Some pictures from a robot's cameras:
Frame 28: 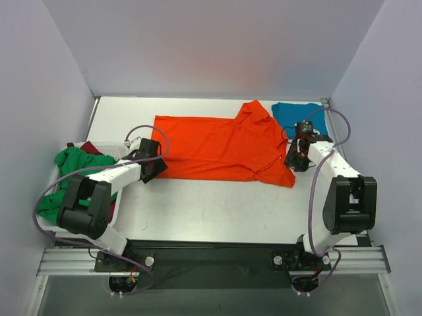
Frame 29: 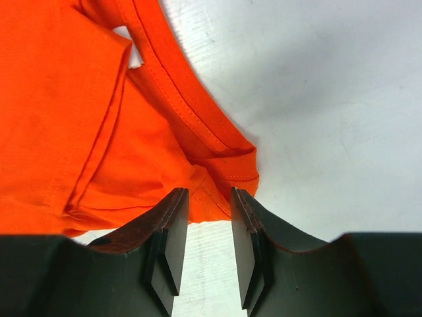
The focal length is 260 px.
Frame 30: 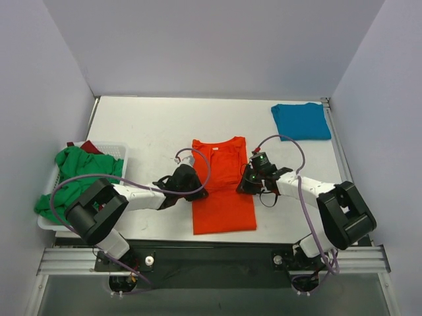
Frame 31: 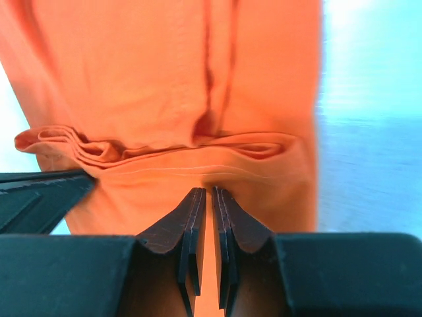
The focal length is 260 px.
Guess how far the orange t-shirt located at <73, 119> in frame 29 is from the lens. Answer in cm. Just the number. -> 19.1
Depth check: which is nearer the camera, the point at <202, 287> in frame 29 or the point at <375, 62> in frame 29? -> point at <375, 62> in frame 29
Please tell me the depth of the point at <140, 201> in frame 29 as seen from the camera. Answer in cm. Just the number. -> 21.1
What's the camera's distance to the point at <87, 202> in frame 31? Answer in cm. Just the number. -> 23.2
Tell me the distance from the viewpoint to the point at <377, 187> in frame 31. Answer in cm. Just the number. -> 11.8
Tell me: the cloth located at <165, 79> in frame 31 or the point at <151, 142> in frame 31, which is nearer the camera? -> cloth located at <165, 79> in frame 31
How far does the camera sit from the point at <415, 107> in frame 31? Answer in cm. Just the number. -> 9.9
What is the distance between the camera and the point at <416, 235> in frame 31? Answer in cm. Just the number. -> 11.8
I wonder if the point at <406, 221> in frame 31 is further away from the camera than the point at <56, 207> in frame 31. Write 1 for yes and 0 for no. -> 0
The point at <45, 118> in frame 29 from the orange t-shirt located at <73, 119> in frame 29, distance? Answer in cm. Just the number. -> 2.2
